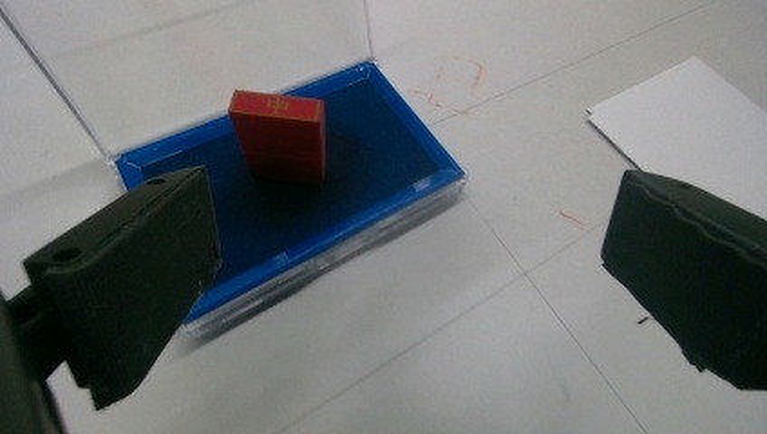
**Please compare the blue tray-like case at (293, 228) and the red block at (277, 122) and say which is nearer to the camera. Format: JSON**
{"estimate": "red block"}

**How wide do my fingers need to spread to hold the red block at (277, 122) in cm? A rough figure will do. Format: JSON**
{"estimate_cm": 3}

